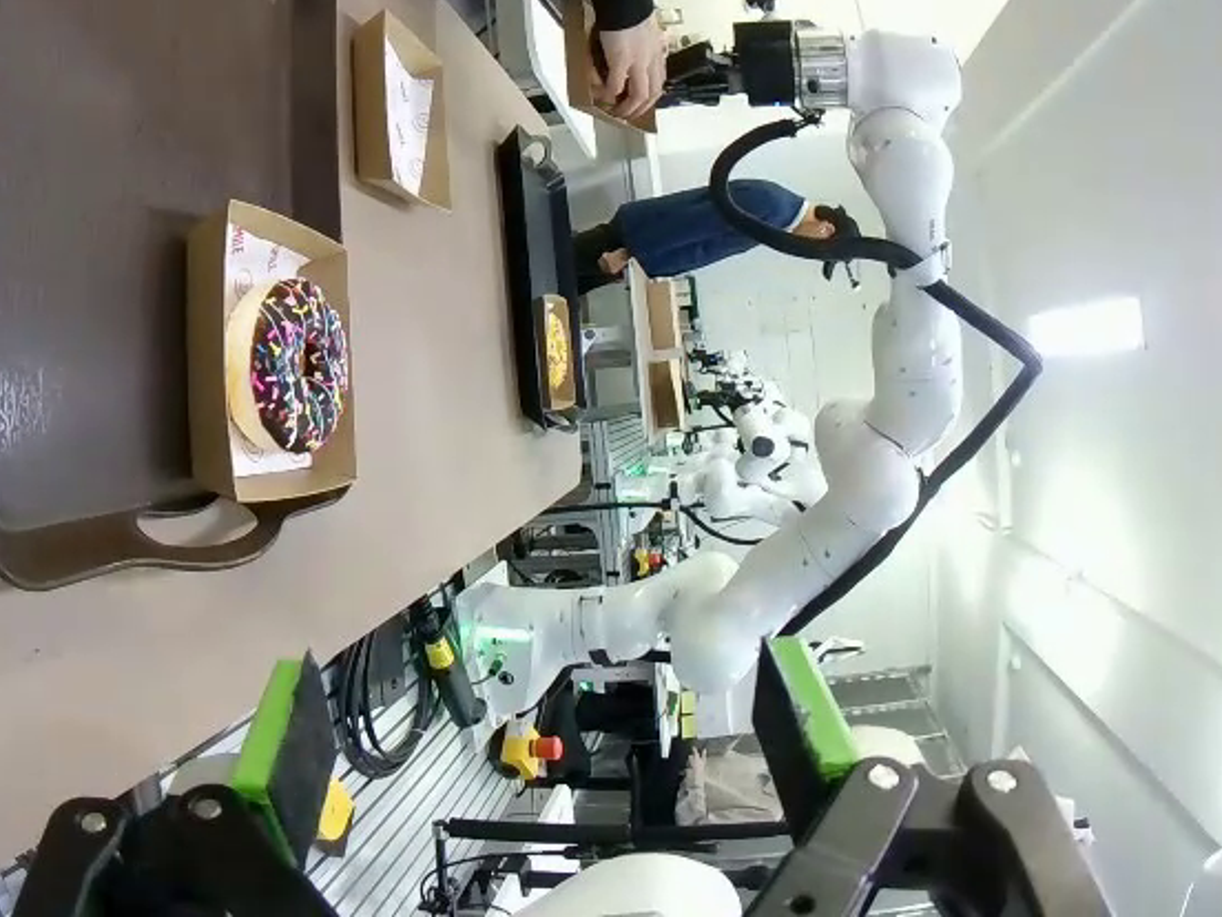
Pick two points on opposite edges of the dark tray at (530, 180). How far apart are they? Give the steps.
Physical size ≈ 39.8 cm
Opposite edges: (529, 137), (555, 426)
Size in pixels = √((555 - 529)² + (426 - 137)²) = 290 px
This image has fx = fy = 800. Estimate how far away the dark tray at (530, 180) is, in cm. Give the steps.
Distance = focal length · physical size / size in pixels = 800 · 39.8 / 290 = 109.8 cm
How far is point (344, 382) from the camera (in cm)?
45.3
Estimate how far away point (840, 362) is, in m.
5.02
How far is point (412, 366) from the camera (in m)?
0.67
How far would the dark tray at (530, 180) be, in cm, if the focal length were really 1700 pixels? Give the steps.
Distance = focal length · physical size / size in pixels = 1700 · 39.8 / 290 = 233.3 cm
